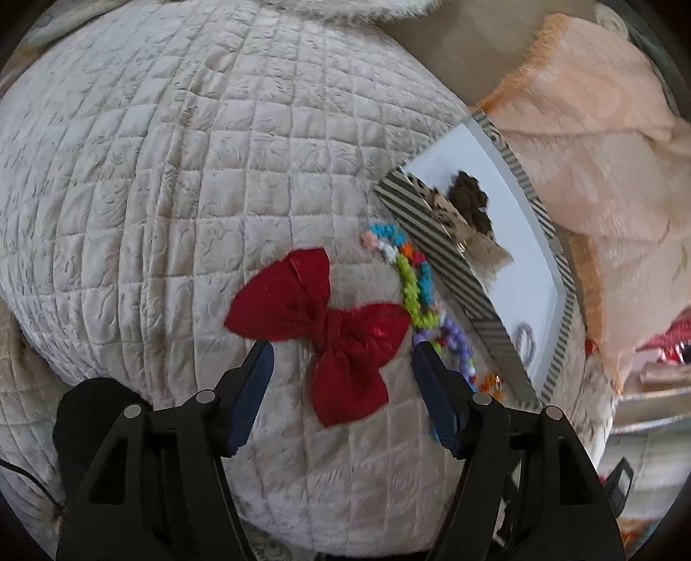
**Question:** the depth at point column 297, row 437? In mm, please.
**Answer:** About 147mm.

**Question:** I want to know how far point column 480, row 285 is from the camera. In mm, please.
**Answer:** Depth: 188mm.

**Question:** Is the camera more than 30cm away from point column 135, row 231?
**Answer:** No.

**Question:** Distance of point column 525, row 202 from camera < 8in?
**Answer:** No.

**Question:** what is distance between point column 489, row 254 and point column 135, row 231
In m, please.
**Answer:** About 0.276m.

